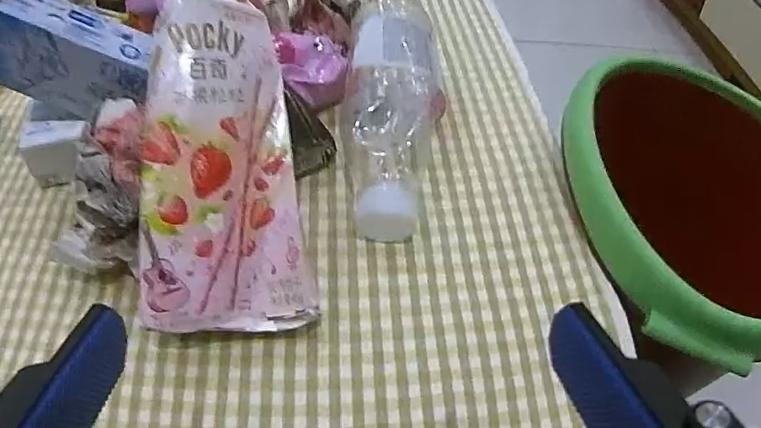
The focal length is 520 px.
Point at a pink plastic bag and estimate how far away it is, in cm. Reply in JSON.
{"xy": [221, 231], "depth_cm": 23.2}
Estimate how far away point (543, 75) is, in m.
1.14
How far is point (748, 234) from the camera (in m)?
0.35
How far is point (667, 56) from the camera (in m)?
1.23
